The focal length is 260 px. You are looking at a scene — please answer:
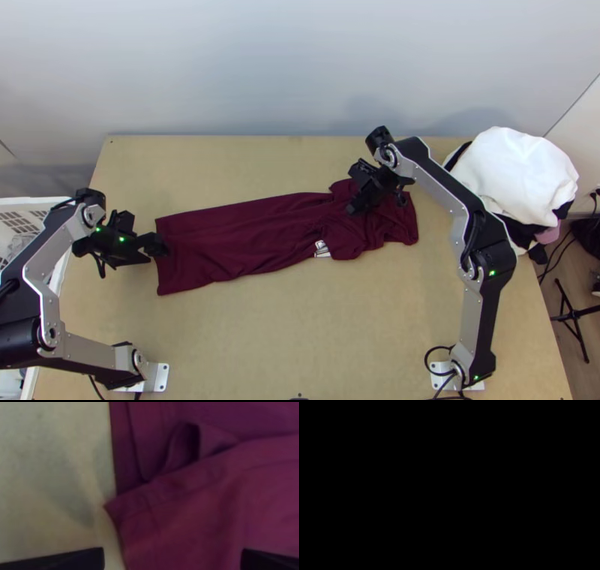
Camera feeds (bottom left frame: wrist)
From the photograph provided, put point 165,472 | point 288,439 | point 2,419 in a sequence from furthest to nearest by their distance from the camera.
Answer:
point 288,439 > point 165,472 > point 2,419

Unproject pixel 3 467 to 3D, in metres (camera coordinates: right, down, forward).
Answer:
(-0.068, -0.009, 0.107)

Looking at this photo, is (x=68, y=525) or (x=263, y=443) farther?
(x=263, y=443)

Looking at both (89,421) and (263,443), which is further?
(263,443)

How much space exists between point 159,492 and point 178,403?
4.6 centimetres

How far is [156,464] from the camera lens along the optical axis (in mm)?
128

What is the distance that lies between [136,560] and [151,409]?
7.7 cm

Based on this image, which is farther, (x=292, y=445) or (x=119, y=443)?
(x=292, y=445)

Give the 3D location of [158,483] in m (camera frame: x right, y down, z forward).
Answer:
(0.004, -0.001, 0.127)

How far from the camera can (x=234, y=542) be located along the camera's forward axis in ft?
0.480

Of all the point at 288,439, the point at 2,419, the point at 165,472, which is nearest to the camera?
the point at 2,419

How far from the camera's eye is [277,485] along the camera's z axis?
14.9 cm

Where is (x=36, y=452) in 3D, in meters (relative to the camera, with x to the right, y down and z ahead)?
(-0.052, -0.016, 0.111)

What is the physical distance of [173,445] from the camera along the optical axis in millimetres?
127

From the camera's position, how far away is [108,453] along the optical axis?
0.400 feet

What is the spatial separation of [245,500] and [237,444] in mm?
32

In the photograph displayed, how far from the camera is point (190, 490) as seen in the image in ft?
0.434

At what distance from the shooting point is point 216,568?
146 millimetres

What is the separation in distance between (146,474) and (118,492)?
0.053 feet

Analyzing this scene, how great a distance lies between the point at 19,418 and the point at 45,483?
0.107ft

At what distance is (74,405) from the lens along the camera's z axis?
4.47 inches

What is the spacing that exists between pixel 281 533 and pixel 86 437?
133 millimetres

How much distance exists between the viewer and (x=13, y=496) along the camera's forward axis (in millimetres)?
110
